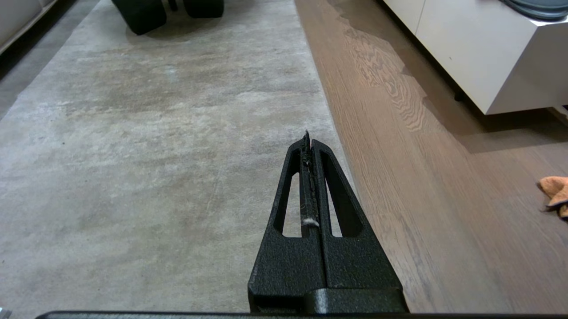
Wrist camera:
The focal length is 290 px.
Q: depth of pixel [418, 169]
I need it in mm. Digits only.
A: 944
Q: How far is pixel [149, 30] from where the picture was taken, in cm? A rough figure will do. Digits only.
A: 173
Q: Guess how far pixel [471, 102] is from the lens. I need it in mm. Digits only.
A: 1151
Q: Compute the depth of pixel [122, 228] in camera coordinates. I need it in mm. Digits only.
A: 859
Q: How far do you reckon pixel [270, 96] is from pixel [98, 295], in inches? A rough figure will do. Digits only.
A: 36
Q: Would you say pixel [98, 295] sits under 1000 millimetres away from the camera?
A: Yes
